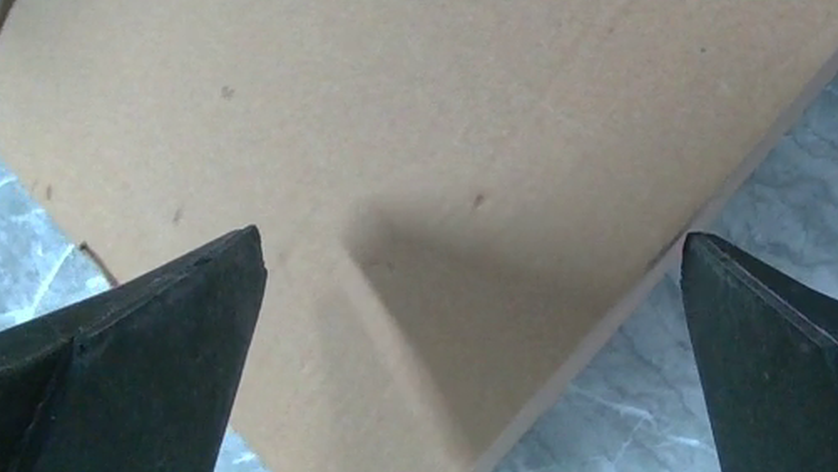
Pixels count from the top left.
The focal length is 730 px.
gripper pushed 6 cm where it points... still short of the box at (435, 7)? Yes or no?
No
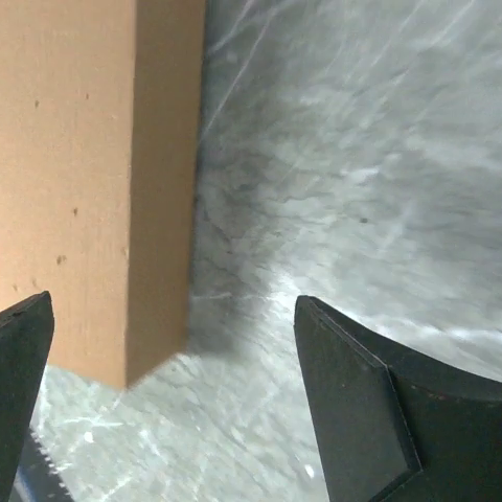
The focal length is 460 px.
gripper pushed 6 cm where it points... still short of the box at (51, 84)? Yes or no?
Yes
